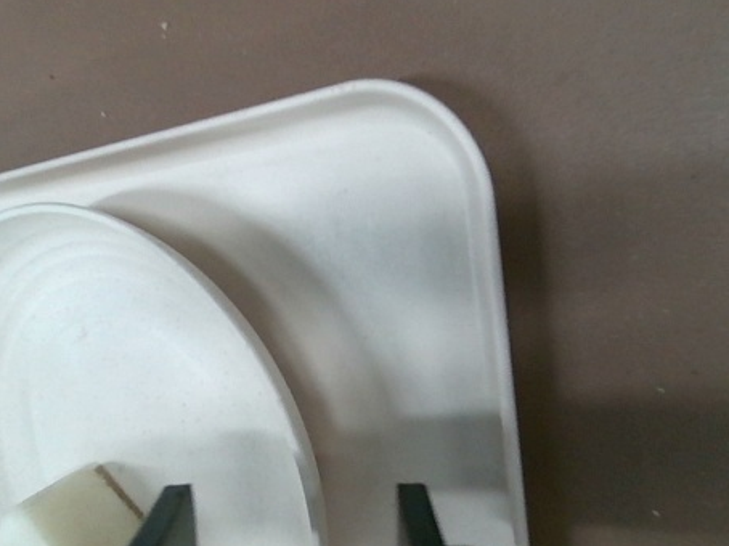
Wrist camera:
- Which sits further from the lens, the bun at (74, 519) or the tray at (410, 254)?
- the bun
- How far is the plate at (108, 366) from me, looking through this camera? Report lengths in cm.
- 23.0 centimeters
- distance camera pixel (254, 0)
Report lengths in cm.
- 18.6 centimeters
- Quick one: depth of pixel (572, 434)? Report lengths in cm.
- 16.1 centimeters
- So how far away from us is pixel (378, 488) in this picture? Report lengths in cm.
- 18.5 centimeters
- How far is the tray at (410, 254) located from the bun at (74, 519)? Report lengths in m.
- 0.152 meters
